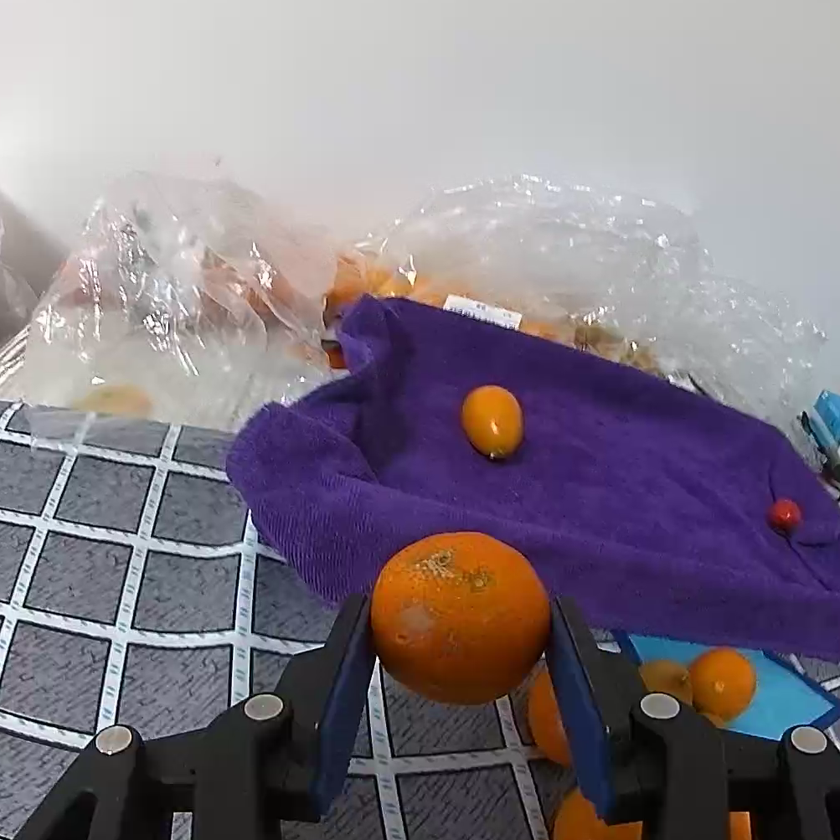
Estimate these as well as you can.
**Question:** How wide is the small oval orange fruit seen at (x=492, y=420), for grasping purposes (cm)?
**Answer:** ~3.1 cm

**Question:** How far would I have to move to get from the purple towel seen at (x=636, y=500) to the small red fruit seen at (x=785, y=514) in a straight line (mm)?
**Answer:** ~115 mm

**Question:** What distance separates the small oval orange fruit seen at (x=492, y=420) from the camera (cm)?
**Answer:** ~25.1 cm

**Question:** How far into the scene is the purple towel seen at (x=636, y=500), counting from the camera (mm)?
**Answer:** ~276 mm

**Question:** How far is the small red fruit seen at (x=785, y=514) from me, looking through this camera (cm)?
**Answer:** ~28.8 cm

